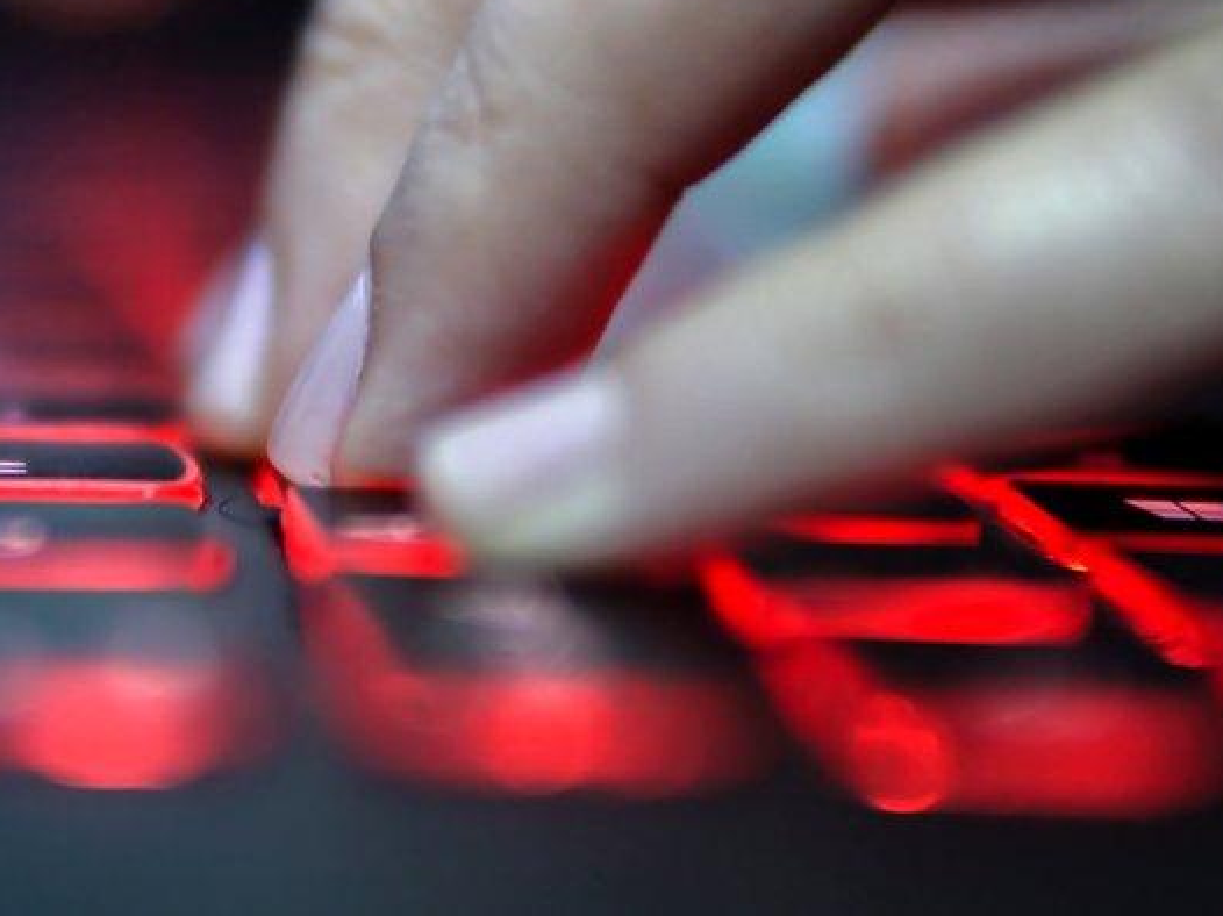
[INFO] depth of the black key located at (1193,517): 132 mm.
[INFO] the point at (570,273) depth (from camera): 133 mm.
[INFO] camera range to the key cap located at (531,687): 112 mm.
[INFO] line length the point at (1077,259) to the key cap located at (531,687): 27 mm.
[INFO] viewer distance to the point at (1077,259): 117 mm.
[INFO] the point at (356,584) distance from viewpoint: 120 mm.
[INFO] lens-to-point at (761,317) distance: 119 mm.
